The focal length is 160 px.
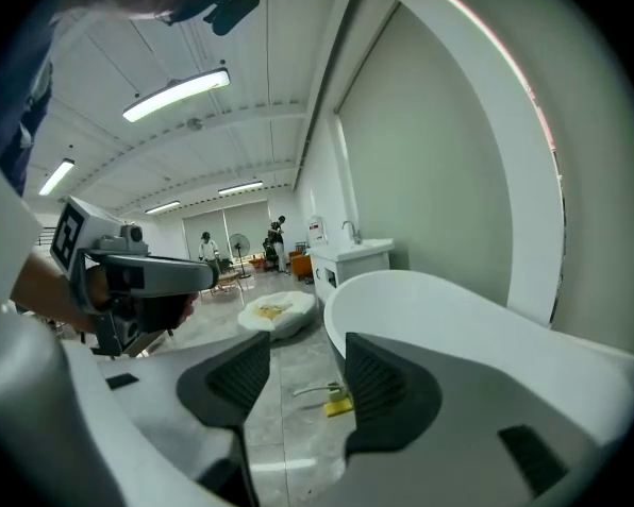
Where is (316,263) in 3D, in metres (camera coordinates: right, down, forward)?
(-0.005, 0.104, 1.709)

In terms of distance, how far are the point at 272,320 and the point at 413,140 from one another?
1833 millimetres

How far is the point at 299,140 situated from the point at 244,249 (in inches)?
134.87

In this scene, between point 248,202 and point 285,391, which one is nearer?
point 285,391

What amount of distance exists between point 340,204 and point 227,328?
83.28 inches

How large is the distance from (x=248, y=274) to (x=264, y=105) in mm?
4472

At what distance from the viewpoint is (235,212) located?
14.597 ft

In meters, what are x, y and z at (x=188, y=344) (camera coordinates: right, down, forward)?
(-1.444, 1.057, 1.372)

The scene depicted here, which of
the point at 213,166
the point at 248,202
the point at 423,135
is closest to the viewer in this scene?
the point at 423,135

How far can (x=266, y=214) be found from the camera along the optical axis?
15.426 feet

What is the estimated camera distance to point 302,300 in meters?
1.753

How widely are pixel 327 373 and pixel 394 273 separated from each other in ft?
2.673

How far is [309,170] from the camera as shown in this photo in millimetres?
3026

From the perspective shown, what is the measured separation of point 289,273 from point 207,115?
3.781 metres

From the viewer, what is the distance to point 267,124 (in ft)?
6.797

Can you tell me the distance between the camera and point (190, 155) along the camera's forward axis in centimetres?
215.1

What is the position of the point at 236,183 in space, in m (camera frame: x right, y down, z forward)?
(-2.090, -1.836, 3.683)

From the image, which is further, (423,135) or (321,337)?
(321,337)

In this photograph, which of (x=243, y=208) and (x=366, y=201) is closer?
(x=366, y=201)

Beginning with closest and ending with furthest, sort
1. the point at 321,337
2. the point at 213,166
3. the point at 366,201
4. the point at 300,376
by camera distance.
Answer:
the point at 300,376 → the point at 321,337 → the point at 366,201 → the point at 213,166

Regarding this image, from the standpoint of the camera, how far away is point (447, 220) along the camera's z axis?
31.13 inches

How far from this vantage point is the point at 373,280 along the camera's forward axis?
867 mm

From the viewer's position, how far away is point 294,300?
1800mm
